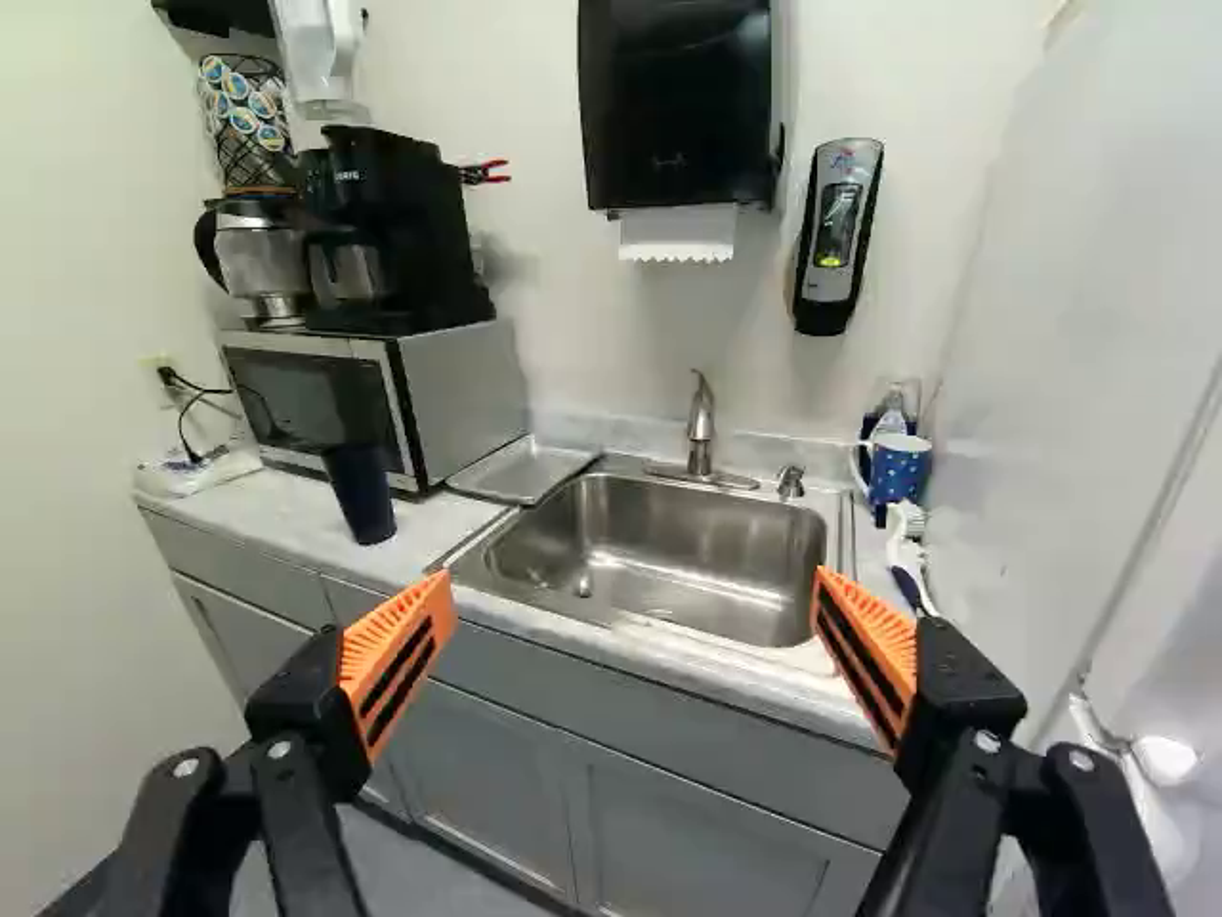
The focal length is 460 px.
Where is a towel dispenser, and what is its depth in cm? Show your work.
Location: (684, 104)
Endpoints: (579, 106), (772, 106)
Span in the image = 772 − 579 = 193 px
Physical span ≈ 28.2 cm
Depth = focal length × physical span / span in the image = 460 × 28.2 / 193 = 67.2 cm
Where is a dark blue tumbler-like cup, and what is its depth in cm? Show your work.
Location: (356, 491)
Endpoints: (348, 444), (380, 542)
Span in the image = √((380 − 348)² + (542 − 444)²) = 103 px
Physical span ≈ 16.8 cm
Depth = focal length × physical span / span in the image = 460 × 16.8 / 103 = 75.0 cm
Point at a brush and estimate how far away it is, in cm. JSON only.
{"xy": [909, 551], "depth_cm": 68.7}
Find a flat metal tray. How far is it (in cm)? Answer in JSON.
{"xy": [522, 472], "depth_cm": 97.8}
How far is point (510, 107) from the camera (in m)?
0.900
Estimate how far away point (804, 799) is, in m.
0.532
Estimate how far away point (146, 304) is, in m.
0.896
